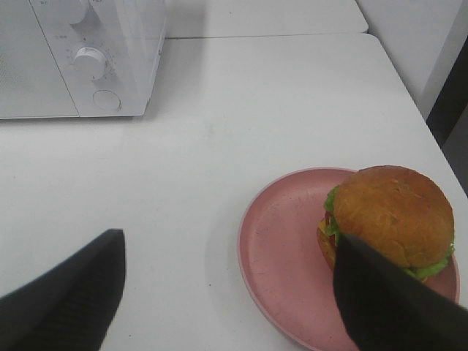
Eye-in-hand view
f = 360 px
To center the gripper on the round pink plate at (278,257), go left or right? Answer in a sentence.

I'm going with right.

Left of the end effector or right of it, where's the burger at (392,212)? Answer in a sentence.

That's right.

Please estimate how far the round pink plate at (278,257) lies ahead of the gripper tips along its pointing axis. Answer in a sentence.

It's 216 mm.

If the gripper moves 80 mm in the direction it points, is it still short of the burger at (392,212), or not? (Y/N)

Y.

